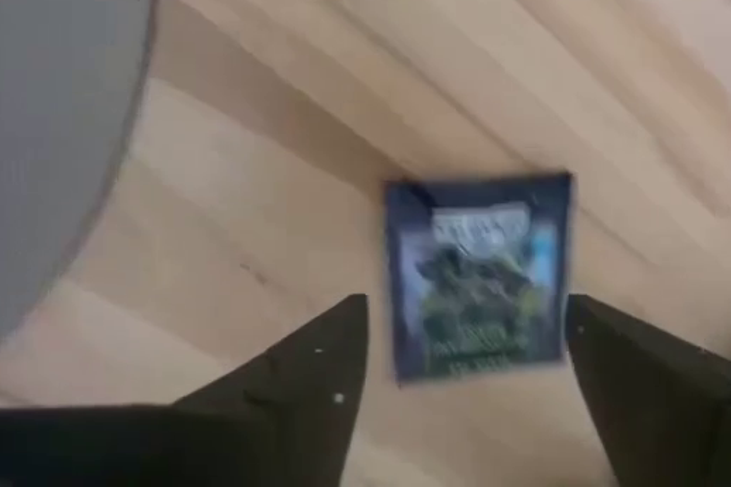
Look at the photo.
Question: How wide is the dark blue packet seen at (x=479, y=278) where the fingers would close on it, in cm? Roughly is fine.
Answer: 6 cm

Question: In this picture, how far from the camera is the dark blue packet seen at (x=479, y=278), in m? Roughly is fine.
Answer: 0.16 m

